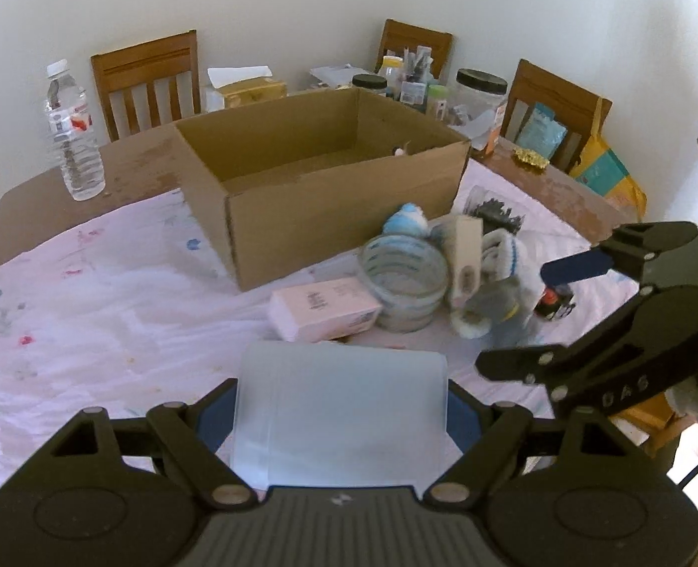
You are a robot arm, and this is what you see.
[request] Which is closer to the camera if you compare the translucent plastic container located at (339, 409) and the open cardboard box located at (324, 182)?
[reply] The translucent plastic container sits closer.
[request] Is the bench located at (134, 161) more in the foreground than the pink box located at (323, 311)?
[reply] No.
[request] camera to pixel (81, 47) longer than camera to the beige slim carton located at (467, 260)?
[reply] Yes.
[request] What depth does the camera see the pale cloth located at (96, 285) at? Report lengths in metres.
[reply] That's 0.326 m.
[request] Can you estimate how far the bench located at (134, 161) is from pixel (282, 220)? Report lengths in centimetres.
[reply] 41.4 cm
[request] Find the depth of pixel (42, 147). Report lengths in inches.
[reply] Roughly 36.0 in.
